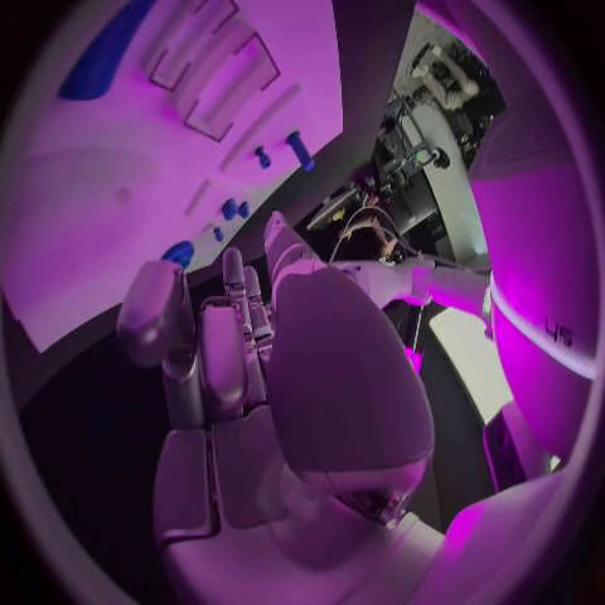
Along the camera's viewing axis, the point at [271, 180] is 10 in out.
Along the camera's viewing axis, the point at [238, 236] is 16 in out.
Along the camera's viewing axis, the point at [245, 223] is 14 in out.
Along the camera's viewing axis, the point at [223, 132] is 4 in out.
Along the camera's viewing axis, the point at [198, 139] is 4 in out.
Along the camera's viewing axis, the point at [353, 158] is 16 in out.
